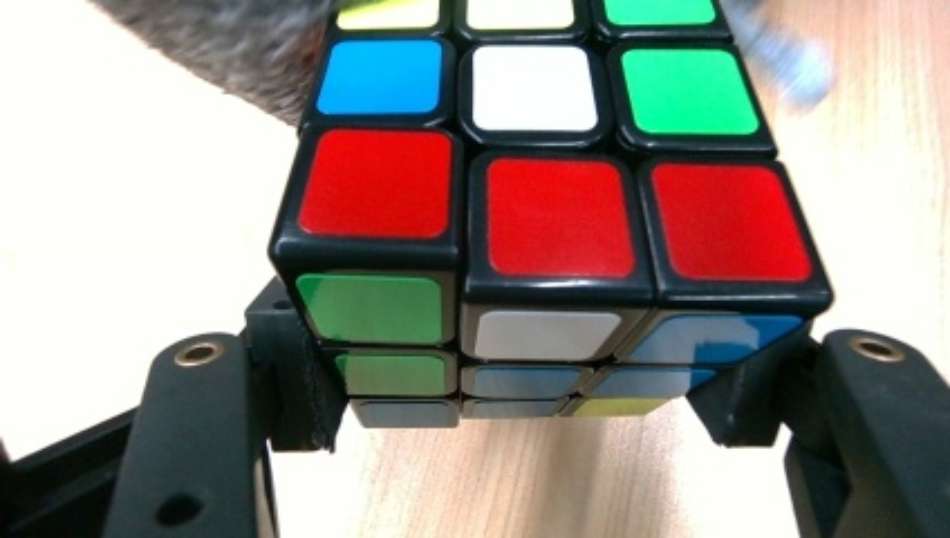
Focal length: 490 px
the cube at <364, 240> depth (from camera) = 6 cm
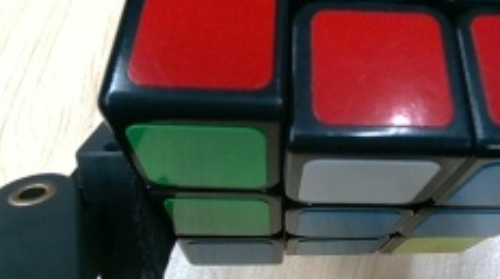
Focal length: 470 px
the cube at <379, 133> depth (from camera) = 6 cm
